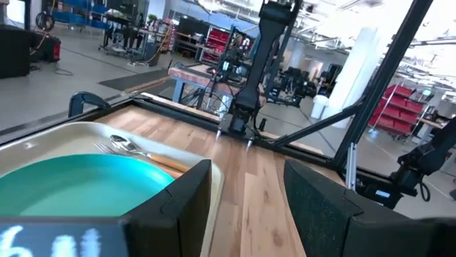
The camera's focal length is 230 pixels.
Aligning the TCP with the orange handle at <164, 160> requires a shift to the left.
The left/right displacement of the teal plate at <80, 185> relative to the tool tip is 0.244 m left.
Measured at the fingertips, my distance to the spoon is 0.443 m.
Projected onto the approach axis, the distance from the fingertips to the teal plate comes to 0.208 m.
On the wrist cam picture, the teal plate is away from where the fingers aim, vertically, by 0.146 m down.
